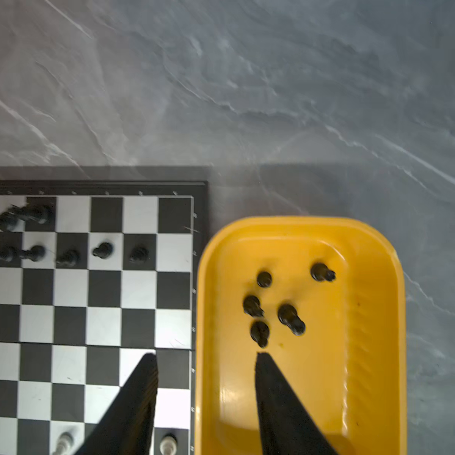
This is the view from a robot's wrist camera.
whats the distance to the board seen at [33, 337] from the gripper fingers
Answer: 25.2 centimetres
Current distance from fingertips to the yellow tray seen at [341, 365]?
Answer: 23.4 centimetres
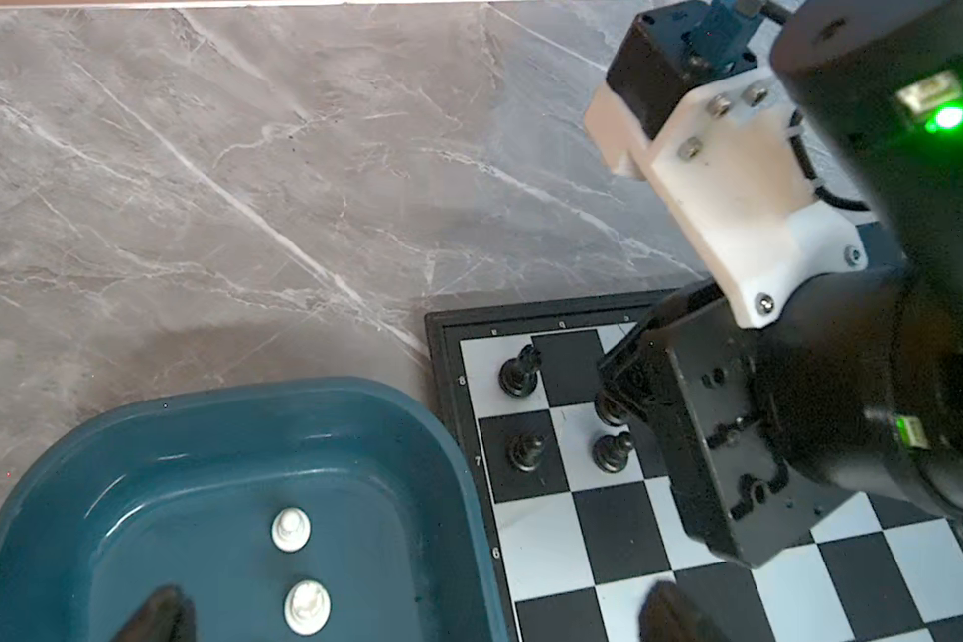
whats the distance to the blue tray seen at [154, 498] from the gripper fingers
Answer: 22.2 centimetres
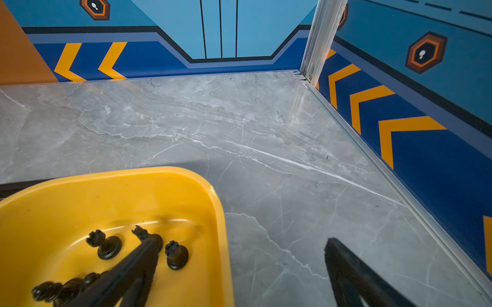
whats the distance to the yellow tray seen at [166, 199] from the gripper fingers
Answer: 9.2 centimetres
